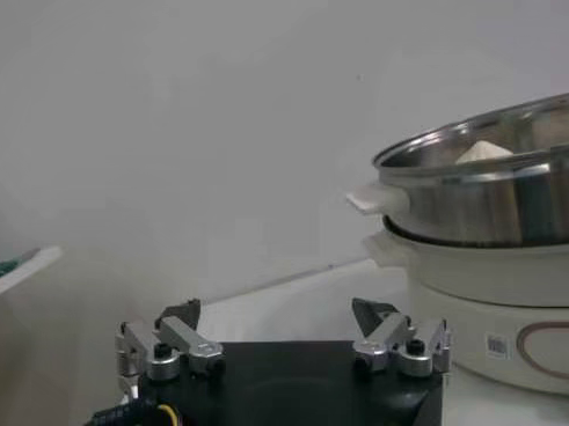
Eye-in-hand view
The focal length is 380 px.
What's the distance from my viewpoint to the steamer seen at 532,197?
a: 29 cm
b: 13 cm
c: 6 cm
a
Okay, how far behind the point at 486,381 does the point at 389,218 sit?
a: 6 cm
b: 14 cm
a
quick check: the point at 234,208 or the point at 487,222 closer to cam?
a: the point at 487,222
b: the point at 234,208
a
